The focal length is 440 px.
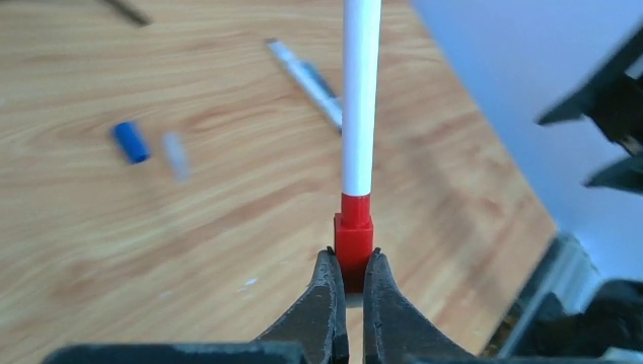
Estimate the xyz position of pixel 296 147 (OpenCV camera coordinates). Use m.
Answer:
(-0.025, -0.036, 0.474)

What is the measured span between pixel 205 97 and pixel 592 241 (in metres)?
0.726

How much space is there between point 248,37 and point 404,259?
1.005 feet

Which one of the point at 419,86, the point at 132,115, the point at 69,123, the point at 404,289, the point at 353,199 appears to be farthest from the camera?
the point at 419,86

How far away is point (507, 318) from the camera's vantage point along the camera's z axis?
1.811 feet

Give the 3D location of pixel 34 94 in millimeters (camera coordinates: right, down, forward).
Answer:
(-210, -64, 345)

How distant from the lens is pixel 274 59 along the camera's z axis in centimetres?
52.2

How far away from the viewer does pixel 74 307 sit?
0.291 meters

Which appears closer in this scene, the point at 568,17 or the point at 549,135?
the point at 568,17

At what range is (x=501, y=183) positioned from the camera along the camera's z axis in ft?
2.322

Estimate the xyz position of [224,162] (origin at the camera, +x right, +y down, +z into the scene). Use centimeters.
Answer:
(-8.7, -1.7, 41.2)

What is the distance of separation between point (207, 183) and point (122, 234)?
0.280ft

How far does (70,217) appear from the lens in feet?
1.038

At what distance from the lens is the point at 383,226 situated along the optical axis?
493 millimetres

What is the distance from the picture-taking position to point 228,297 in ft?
1.152

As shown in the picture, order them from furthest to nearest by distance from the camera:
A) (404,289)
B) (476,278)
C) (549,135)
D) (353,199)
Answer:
(549,135) > (476,278) > (404,289) > (353,199)

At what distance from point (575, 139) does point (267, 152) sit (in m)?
0.583

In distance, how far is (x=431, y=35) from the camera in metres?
0.809

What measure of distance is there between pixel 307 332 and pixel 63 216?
11.47 inches

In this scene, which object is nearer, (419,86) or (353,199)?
(353,199)

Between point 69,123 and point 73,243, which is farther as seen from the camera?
point 69,123

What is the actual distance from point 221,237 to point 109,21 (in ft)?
0.723

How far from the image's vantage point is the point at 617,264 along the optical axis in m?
0.749
